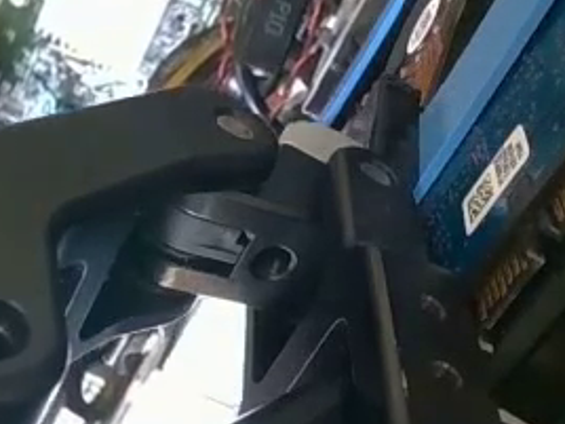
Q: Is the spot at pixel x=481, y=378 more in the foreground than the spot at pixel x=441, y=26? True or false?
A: True.
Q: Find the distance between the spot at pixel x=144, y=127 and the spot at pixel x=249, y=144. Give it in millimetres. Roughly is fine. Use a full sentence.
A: The spot at pixel x=249, y=144 lies at a distance from the spot at pixel x=144, y=127 of about 13 mm.
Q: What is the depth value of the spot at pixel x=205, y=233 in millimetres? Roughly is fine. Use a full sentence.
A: The z-distance from the camera to the spot at pixel x=205, y=233 is 104 mm.
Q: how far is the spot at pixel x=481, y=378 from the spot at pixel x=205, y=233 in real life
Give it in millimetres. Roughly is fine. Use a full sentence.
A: Measured in 3D, the distance from the spot at pixel x=205, y=233 to the spot at pixel x=481, y=378 is 38 mm.
